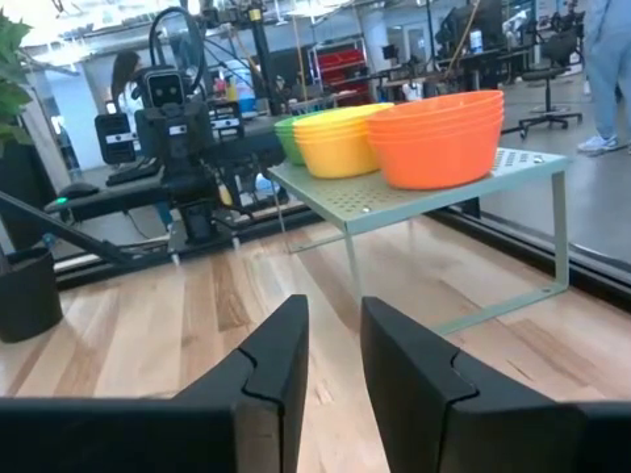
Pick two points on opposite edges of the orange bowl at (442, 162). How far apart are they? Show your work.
Physical span ≈ 9.5 cm
Opposite edges: (381, 167), (496, 150)
Span in pixels = √((496 − 381)² + (167 − 150)²) = 116 px
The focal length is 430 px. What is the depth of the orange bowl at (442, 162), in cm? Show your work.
Depth = focal length × physical span ÷ span in pixels = 430 × 9.5 ÷ 116 = 35.2 cm
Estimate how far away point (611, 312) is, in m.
0.366
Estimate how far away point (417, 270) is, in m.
0.517
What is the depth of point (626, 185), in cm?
227.4
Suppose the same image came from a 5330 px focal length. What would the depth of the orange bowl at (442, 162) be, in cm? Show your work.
Depth = focal length × physical span ÷ span in pixels = 5330 × 9.5 ÷ 116 = 436.5 cm
